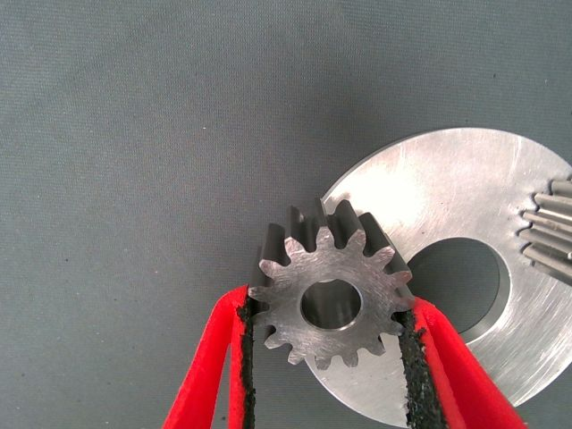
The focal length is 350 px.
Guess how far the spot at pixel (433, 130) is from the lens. About 12.8 cm.
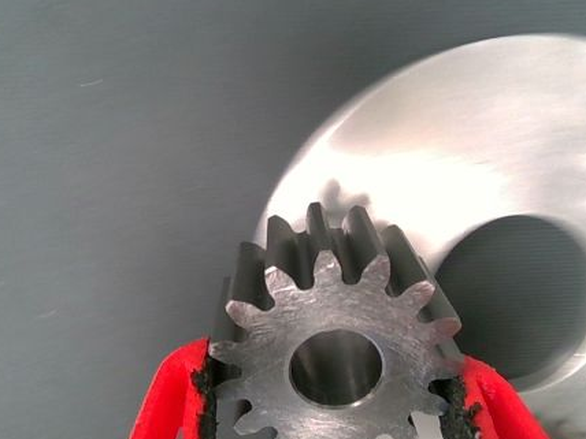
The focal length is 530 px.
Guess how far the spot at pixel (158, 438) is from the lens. About 7.3 cm.
